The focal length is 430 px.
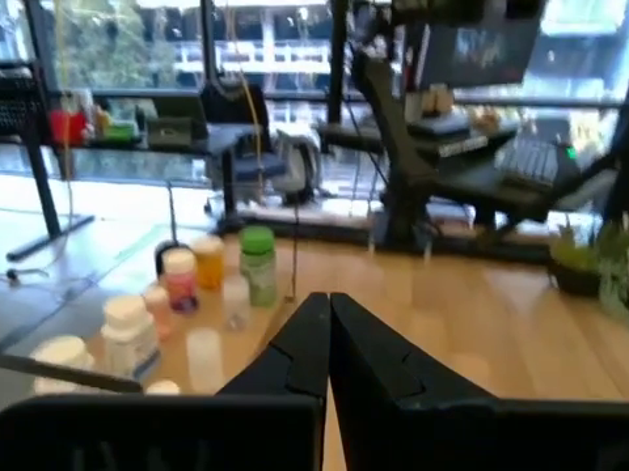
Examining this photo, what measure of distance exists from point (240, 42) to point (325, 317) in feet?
9.74

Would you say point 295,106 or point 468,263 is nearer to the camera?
point 468,263

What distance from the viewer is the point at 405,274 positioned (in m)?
0.75

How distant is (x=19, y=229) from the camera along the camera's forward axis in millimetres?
2412

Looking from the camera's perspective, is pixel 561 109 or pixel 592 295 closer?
pixel 592 295

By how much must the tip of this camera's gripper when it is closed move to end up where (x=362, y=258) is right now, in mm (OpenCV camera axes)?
(85, 23, 696)

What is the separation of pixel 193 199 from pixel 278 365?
2906 mm

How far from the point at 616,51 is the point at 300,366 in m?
3.16

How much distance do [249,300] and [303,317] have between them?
451 millimetres

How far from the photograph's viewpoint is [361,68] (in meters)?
0.83

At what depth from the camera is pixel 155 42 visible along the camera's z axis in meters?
2.80

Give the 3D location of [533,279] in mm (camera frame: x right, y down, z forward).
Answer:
(372, 75, 738)

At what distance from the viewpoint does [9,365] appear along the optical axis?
0.27 meters

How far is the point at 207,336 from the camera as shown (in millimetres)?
412

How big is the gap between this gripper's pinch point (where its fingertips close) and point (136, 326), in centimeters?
36.5

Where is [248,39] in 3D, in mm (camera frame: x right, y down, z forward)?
(-430, -1264, 2719)

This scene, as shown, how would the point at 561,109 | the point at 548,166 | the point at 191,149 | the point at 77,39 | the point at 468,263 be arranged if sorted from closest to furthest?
the point at 468,263 < the point at 548,166 < the point at 191,149 < the point at 561,109 < the point at 77,39

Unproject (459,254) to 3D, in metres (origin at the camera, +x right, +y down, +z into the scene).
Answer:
(0.271, 0.036, 0.815)

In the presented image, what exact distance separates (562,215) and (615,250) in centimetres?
19.4

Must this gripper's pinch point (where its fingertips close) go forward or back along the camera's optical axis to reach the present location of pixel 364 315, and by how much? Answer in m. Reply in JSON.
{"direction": "back", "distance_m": 0.023}

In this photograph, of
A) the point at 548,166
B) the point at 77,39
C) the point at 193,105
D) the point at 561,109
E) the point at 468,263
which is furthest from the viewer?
the point at 77,39

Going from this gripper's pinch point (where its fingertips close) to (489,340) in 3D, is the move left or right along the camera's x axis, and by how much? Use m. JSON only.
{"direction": "right", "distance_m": 0.230}

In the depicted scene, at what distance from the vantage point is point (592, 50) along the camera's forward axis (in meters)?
2.50

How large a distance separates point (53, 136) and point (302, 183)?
4.349 ft

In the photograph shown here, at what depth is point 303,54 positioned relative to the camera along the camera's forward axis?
107.34 inches

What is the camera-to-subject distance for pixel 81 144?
217.3 centimetres
